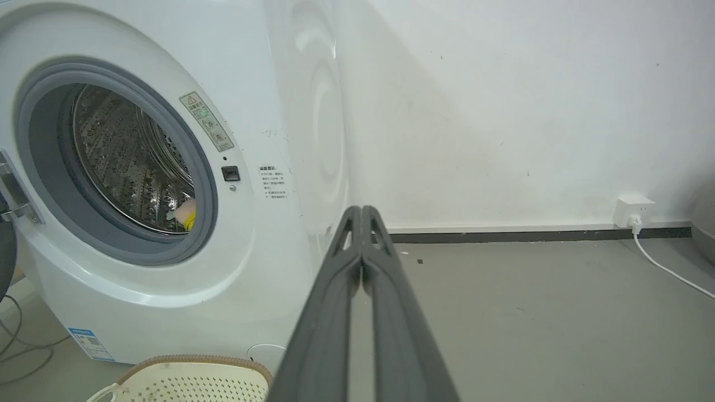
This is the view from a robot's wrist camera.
If you stretched a string from the spot at pixel (466, 211) straight to the spot at pixel (294, 30), how long would it be? In inches, please. Digits only.
=> 30.1
What's the camera's distance to the spot at pixel (466, 211)? In inches, please. Digits only.
=> 36.2
Camera-to-spot at pixel (294, 30) range? In inches, please. Digits only.
=> 14.6
Who's farther from the camera here, the spot at pixel (127, 44) or the spot at pixel (506, 165)?
=> spot at pixel (506, 165)
Tell me which of the spot at pixel (156, 118) and the spot at pixel (101, 383) is more distant from the lens.
=> spot at pixel (101, 383)
Give me the range from the camera to the spot at pixel (356, 144). In inches, please. Digits only.
=> 33.8
